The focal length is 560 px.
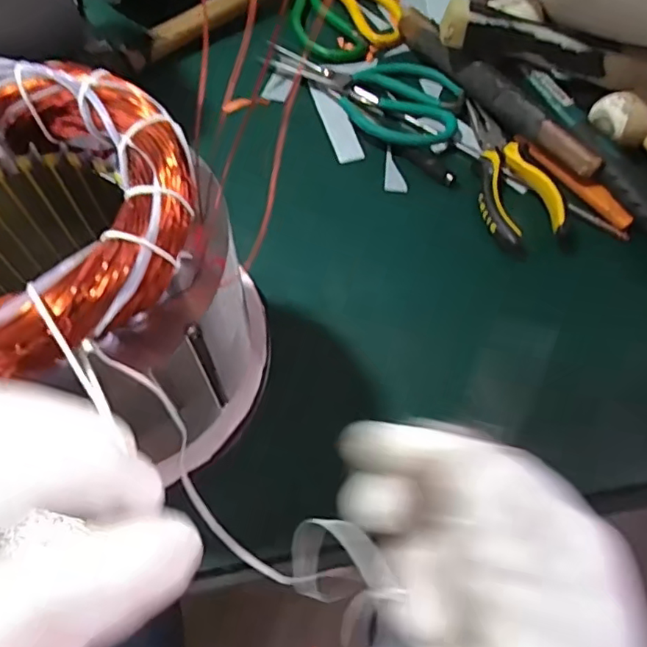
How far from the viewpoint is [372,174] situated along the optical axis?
1.493 ft

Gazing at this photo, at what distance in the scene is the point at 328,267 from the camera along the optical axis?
1.368 feet

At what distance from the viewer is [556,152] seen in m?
0.44

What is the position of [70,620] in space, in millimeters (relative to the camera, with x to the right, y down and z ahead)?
(-49, 58, 109)

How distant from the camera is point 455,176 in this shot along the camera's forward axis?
0.44 m

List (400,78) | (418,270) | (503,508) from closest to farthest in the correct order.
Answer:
(503,508), (418,270), (400,78)

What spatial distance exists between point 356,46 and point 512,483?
46.0 cm

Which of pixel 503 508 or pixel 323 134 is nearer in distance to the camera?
pixel 503 508

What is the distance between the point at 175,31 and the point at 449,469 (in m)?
0.48

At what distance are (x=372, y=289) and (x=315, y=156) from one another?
13.0 cm

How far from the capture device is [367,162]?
46.1 cm

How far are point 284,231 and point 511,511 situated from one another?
292mm

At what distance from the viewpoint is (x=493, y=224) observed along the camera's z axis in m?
0.42

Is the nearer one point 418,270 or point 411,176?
point 418,270

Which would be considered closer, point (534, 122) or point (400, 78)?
point (534, 122)

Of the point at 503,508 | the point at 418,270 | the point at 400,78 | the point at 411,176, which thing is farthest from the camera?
the point at 400,78

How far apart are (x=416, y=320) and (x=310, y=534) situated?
16.1 centimetres

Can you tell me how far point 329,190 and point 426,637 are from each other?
0.33 m

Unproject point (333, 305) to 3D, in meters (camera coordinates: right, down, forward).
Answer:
(0.007, -0.013, 0.407)

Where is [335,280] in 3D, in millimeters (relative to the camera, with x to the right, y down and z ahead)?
(9, -32, 413)

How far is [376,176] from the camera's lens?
454 millimetres

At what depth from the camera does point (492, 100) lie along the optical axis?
46.5 cm

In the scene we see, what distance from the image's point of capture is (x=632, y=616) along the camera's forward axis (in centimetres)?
18.5
